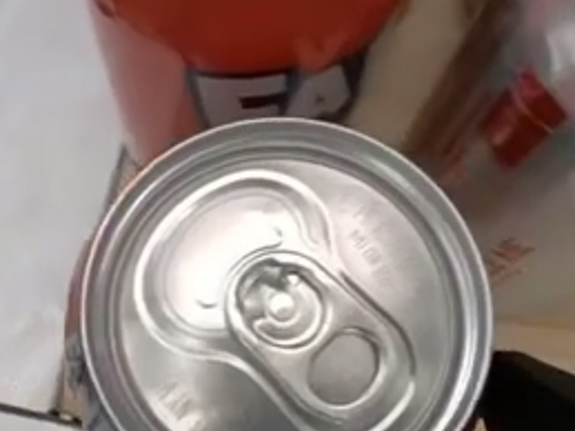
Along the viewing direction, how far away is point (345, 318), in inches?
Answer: 3.9 in
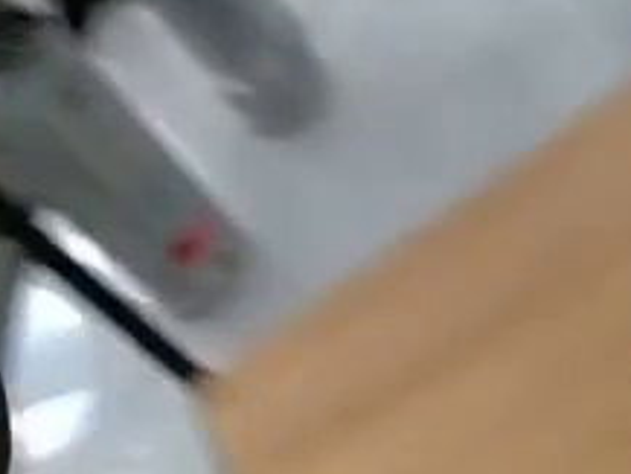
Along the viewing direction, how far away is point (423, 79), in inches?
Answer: 18.6 in
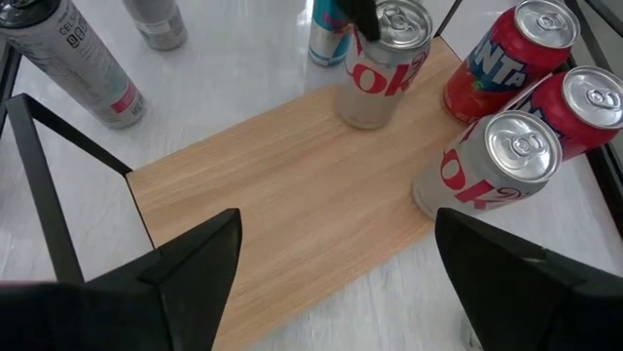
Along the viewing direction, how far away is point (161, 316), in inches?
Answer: 2.4 in
